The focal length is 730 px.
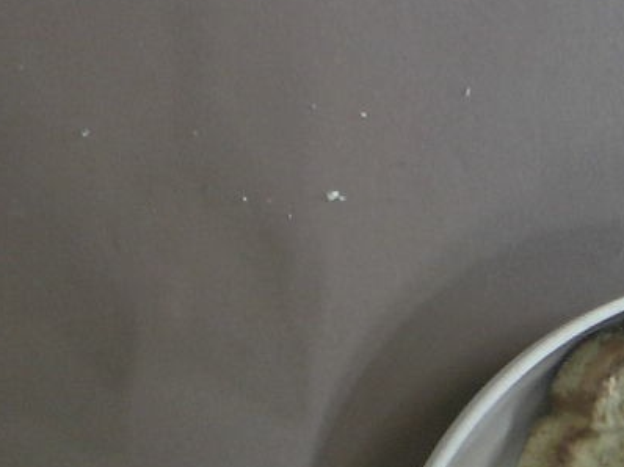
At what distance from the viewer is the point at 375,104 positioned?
19.8 cm

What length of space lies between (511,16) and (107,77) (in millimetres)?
113

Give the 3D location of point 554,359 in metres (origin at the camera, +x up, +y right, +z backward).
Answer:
(-0.034, 0.065, -0.201)

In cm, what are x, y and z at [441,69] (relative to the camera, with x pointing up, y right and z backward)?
(4.6, 3.6, -20.1)

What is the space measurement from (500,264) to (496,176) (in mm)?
25

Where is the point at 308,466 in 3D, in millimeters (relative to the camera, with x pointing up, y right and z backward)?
(-63, -1, -204)

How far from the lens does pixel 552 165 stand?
21.2 centimetres

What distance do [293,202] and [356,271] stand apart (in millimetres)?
26

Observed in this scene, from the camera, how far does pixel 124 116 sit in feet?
0.598

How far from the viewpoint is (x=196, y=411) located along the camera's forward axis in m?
0.195

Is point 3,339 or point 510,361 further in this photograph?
point 510,361

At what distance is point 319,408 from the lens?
203 millimetres

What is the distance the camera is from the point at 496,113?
0.677 ft

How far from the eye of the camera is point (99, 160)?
182 mm

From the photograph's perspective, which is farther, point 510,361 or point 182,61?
point 510,361

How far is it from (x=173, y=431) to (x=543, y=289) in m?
0.112

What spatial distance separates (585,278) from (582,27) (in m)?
0.073

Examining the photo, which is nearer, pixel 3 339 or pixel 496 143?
pixel 3 339

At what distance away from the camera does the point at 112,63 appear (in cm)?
18.0

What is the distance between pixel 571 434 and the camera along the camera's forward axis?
0.190m

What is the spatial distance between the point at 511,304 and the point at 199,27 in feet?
0.385
